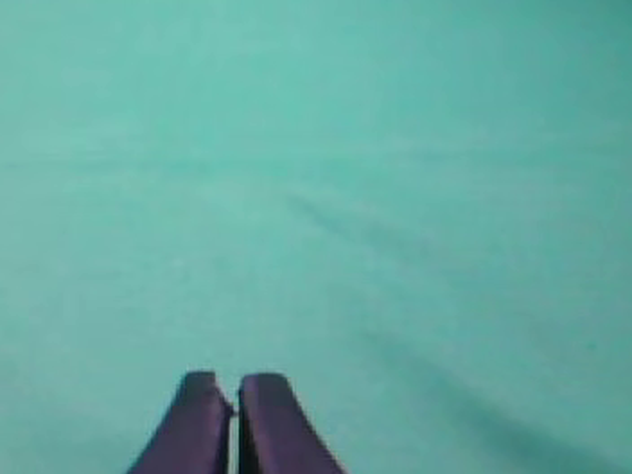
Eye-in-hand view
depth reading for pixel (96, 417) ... 28 cm.
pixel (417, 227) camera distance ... 36 cm.
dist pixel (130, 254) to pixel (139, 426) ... 8 cm.
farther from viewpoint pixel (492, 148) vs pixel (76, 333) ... Pixel (492, 148).
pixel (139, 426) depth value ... 28 cm.
